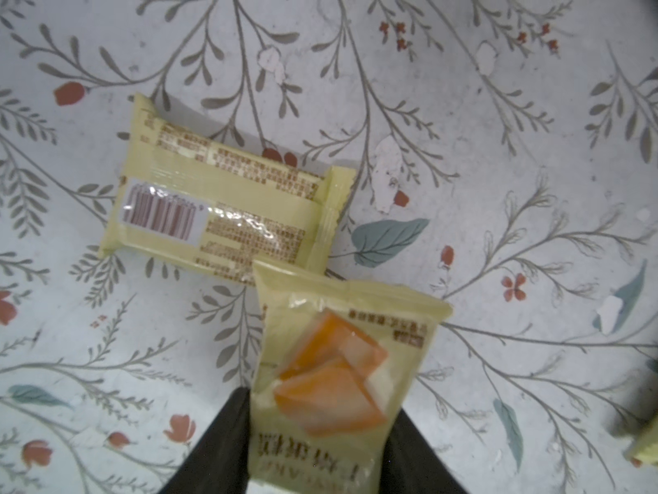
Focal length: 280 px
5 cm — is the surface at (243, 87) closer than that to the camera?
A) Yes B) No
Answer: B)
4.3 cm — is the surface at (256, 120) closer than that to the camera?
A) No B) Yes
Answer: A)
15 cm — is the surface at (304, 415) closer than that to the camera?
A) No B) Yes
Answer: B)
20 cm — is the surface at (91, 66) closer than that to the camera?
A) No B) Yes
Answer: B)
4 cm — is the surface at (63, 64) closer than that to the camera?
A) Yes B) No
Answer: B)
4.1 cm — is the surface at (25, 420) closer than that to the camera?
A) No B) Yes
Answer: A)
